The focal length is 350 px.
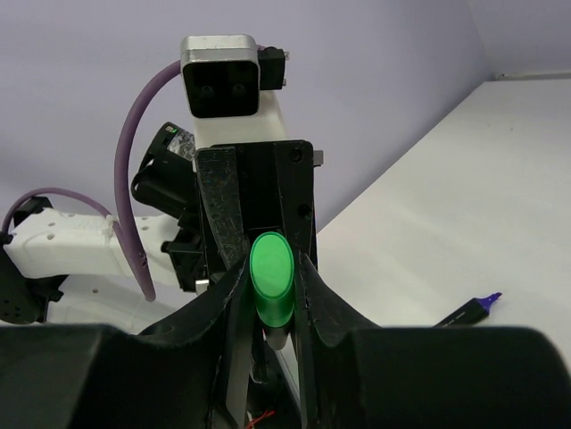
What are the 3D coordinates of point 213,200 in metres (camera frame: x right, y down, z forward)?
(-0.037, -0.008, 0.177)

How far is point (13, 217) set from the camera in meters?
0.364

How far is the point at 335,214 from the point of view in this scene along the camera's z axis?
2.609 ft

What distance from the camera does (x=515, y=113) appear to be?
0.620 metres

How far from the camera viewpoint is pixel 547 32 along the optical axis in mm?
631

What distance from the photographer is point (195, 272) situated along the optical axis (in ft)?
1.026

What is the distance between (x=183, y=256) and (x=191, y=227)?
1.20 inches

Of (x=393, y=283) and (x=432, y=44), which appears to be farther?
(x=432, y=44)

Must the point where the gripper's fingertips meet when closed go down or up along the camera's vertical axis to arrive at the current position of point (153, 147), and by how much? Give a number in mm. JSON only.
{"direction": "up", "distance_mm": 70}

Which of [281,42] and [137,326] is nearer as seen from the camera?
[137,326]

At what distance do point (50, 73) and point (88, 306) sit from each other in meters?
0.372

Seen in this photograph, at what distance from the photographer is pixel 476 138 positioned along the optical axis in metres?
0.635

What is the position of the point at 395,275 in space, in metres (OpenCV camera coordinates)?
(0.164, 0.089, 0.534)

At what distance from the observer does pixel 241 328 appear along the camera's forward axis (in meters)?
0.074

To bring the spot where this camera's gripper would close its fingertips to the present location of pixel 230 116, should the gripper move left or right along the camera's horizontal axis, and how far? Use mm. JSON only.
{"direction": "left", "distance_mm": 27}

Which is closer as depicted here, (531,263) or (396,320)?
(531,263)

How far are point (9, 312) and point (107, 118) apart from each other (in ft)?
1.110

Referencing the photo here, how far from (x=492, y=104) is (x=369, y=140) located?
0.242 meters

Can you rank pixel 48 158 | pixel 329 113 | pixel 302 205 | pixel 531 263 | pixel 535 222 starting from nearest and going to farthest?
pixel 302 205
pixel 531 263
pixel 535 222
pixel 48 158
pixel 329 113

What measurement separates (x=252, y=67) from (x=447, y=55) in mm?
721

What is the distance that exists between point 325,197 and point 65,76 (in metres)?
0.518

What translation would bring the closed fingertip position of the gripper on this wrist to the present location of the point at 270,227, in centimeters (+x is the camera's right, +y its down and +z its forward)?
(-0.3, -1.4, 3.5)

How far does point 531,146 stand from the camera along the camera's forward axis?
1.782ft

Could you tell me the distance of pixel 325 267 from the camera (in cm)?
65.2

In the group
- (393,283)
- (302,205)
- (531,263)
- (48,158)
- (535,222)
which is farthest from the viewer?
(48,158)

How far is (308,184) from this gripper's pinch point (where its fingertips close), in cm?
5.4

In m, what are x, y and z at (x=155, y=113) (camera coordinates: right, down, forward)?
(-0.225, -0.176, 0.601)
